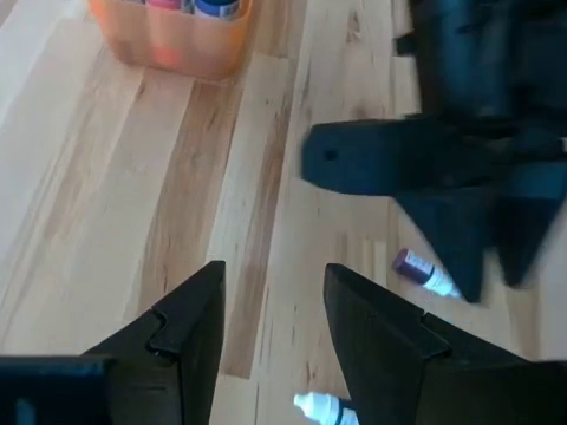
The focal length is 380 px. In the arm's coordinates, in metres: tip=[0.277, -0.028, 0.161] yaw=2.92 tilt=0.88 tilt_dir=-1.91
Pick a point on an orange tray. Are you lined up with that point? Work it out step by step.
Orange tray: pixel (171, 40)
Going straight down, the gripper lands at: (232, 367)
Offset right in the image ≈ -0.057 m
Offset up in the image ≈ 0.236 m
Image right, in the arm's axes = (cos(yaw), sin(yaw)) = (cos(2.92), sin(2.92)) = (-0.976, 0.220)
Image up, in the arm's axes = (-sin(yaw), cos(yaw)) = (-0.220, -0.976)
Move = offset right × image right + offset up × image up = -0.057 × (-0.976, 0.220) + 0.236 × (-0.220, -0.976) = (0.004, -0.243) m
New position = tip + move = (0.277, -0.028) + (0.004, -0.243) = (0.281, -0.271) m
Length of the move = √(0.004² + (-0.243)²) = 0.243 m
Lined up (within 0.02 m)? 0.243 ≥ 0.02, so no
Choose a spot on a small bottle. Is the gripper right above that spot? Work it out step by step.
Small bottle: pixel (411, 266)
Going straight down, the gripper lands at: (232, 367)
Offset right in the image ≈ 0.125 m
Offset up in the image ≈ 0.066 m
Image right, in the arm's axes = (cos(yaw), sin(yaw)) = (cos(2.92), sin(2.92)) = (-0.976, 0.220)
Image up, in the arm's axes = (-sin(yaw), cos(yaw)) = (-0.220, -0.976)
Move = offset right × image right + offset up × image up = 0.125 × (-0.976, 0.220) + 0.066 × (-0.220, -0.976) = (-0.137, -0.037) m
New position = tip + move = (0.277, -0.028) + (-0.137, -0.037) = (0.140, -0.065) m
Length of the move = √((-0.137)² + (-0.037)²) = 0.142 m
Lined up (within 0.02 m)? 0.142 ≥ 0.02, so no
